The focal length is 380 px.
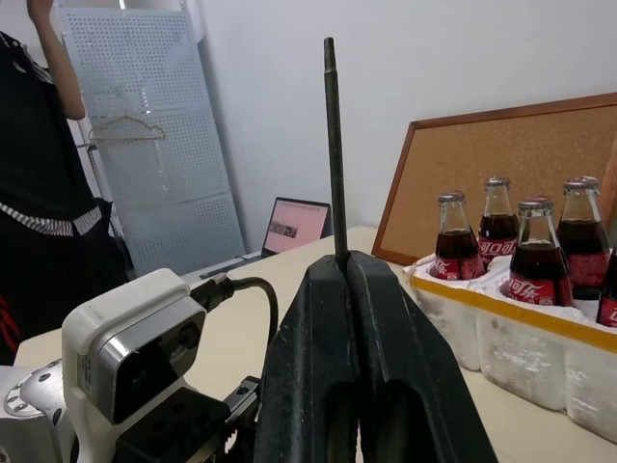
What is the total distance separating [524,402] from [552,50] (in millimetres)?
522

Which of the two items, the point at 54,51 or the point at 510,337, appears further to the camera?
the point at 54,51

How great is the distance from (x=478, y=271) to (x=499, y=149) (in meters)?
0.294

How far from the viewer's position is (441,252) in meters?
0.418

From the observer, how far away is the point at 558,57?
1.867ft

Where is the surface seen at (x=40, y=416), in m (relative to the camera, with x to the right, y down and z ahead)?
(-0.122, 0.082, 0.170)

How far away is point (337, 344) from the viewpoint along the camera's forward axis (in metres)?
0.063

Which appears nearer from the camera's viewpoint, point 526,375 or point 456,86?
point 526,375

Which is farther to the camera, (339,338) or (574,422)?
(574,422)

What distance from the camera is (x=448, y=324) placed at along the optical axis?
1.312 ft

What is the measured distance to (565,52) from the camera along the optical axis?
561 mm

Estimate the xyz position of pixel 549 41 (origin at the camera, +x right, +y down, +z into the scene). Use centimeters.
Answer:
(37.0, -29.6, 57.2)

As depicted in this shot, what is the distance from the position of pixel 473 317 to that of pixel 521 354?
51 mm

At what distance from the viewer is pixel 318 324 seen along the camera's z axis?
0.067m

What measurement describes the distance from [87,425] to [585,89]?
2.293ft

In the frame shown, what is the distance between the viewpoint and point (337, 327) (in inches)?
2.61

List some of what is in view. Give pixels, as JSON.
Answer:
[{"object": "person", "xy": [43, 174]}]

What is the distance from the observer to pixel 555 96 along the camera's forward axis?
1.905 ft
